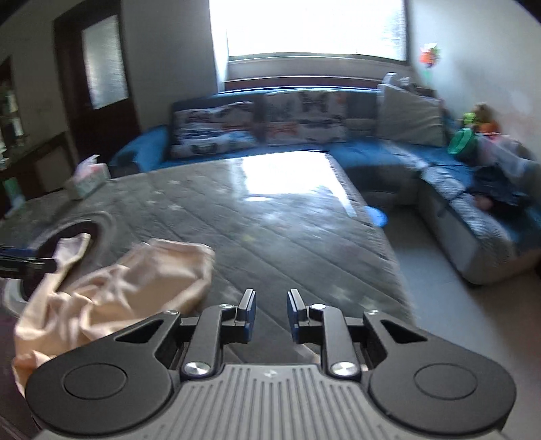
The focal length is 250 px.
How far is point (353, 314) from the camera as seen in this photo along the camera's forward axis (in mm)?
254

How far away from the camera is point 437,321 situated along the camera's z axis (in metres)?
0.88

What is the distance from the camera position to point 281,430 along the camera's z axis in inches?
1.39

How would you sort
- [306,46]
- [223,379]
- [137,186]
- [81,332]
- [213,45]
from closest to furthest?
[223,379] < [81,332] < [137,186] < [213,45] < [306,46]

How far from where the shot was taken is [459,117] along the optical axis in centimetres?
158.9

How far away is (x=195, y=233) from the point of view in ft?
1.29

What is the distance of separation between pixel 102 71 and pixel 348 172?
2682 millimetres

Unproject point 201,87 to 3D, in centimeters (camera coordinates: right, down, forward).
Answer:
(-56.8, -120.8, 176.2)

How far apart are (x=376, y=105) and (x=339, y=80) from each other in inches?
21.98

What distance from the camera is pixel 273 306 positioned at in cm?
27.3

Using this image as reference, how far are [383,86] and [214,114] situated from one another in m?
1.37

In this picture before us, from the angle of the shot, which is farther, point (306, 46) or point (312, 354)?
point (306, 46)

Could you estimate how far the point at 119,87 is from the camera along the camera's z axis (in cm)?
198.7

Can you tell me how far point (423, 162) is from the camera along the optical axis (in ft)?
4.43

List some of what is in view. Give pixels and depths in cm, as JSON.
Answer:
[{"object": "peach garment", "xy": [112, 291], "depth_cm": 26.3}, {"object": "grey quilted table", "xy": [287, 237], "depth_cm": 36.8}]

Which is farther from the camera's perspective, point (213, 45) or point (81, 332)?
point (213, 45)

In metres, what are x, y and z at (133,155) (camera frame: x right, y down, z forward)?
(-0.811, -0.469, 1.280)

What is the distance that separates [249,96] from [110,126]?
4.947 feet
